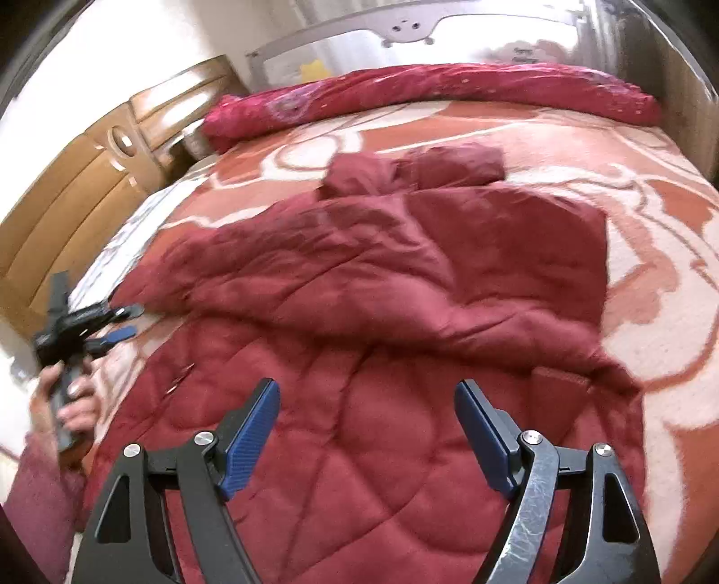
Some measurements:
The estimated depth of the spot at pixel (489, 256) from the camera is 21 centimetres.
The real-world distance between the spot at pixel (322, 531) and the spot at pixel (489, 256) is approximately 24 centimetres.
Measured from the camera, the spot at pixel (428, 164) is 31 centimetres away.
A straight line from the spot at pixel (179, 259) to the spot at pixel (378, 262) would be 32 centimetres long.
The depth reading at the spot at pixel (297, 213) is 28 centimetres.
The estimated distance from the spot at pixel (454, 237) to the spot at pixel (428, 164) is 15 centimetres.
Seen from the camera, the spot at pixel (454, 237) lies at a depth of 23 centimetres.
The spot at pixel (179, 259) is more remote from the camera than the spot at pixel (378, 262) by 12 centimetres.
